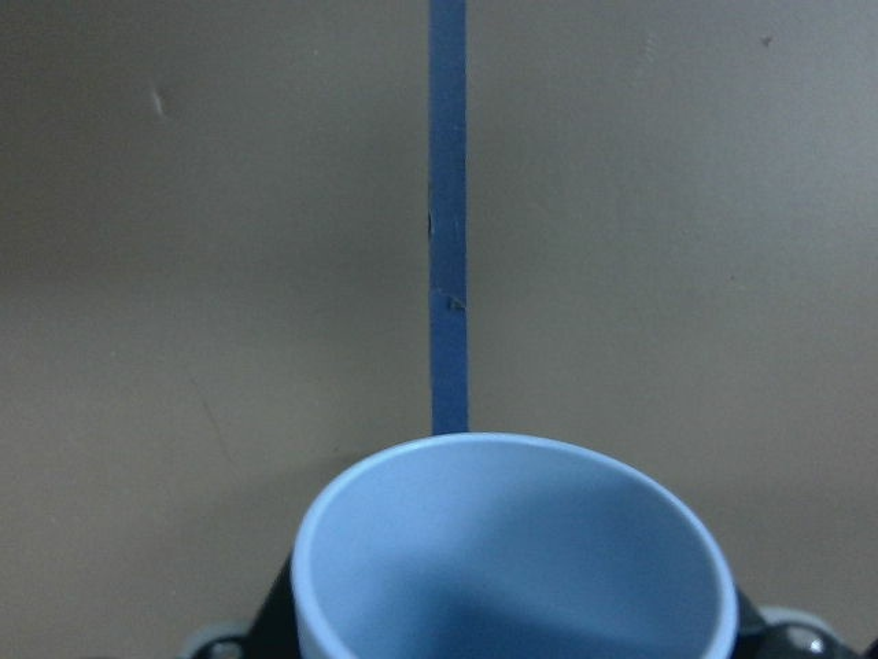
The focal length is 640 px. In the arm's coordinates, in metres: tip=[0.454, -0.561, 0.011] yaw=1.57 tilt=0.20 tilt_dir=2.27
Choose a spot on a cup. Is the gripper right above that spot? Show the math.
Cup: at (471, 545)
Going straight down, the gripper lands at: (489, 561)
Offset right in the picture ≈ -0.008 m
Offset up in the picture ≈ 0.011 m
Picture right, in the arm's axes = (cos(yaw), sin(yaw)) = (cos(1.57), sin(1.57)) = (0.001, 1.000)
Picture up, in the arm's axes = (-sin(yaw), cos(yaw)) = (-1.000, 0.001)
Move = offset right * picture right + offset up * picture up = -0.008 * (0.001, 1.000) + 0.011 * (-1.000, 0.001) = (-0.011, -0.008) m
Target = tip + move = (0.454, -0.561) + (-0.011, -0.008) = (0.443, -0.569) m
Length of the move = sqrt((-0.011)^2 + (-0.008)^2) = 0.014 m
Lined up (within 0.02 m)? 0.014 < 0.02, so yes
